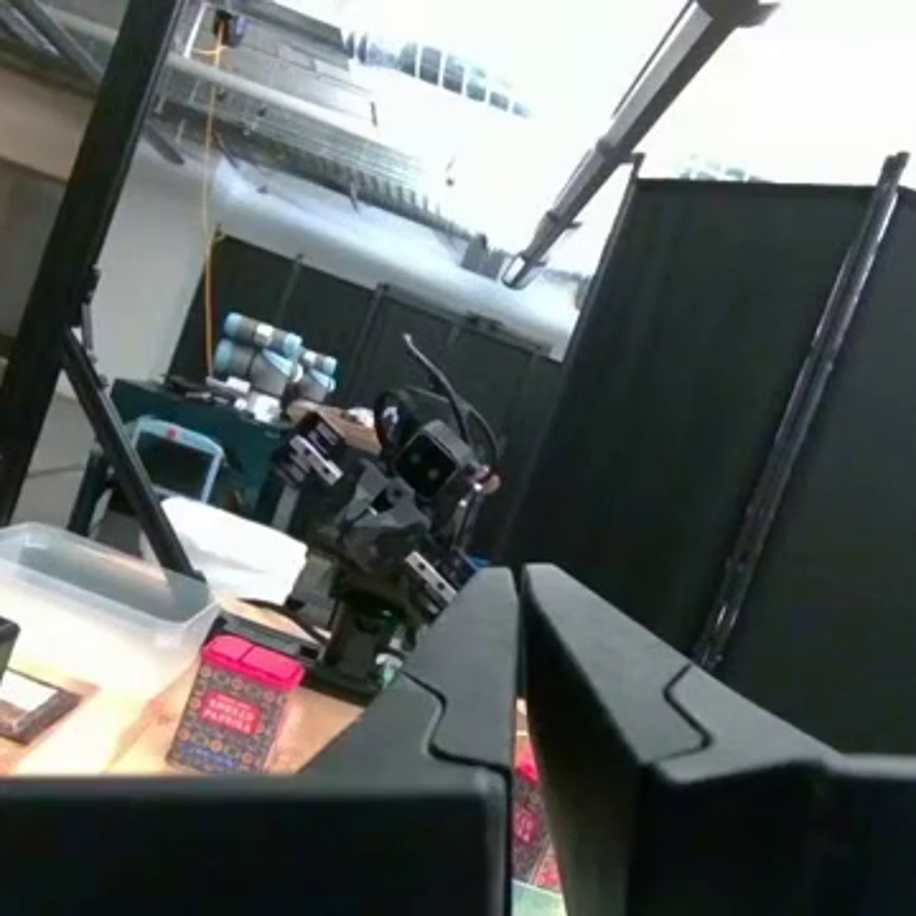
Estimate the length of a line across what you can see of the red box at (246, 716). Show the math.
True size ≈ 6.3 cm
Edges: (191, 694), (281, 730)
Apparent size = √((281 - 191)² + (730 - 694)²) = 97 px
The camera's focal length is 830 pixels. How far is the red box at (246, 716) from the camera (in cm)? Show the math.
Distance from the camera = focal length · true size / apparent size = 830 · 6.3 / 97 = 53.9 cm
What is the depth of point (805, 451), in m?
1.370
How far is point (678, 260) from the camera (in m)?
1.605
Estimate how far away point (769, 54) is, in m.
2.669
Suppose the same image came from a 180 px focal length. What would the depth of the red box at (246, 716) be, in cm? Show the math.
Distance from the camera = focal length · true size / apparent size = 180 · 6.3 / 97 = 11.7 cm
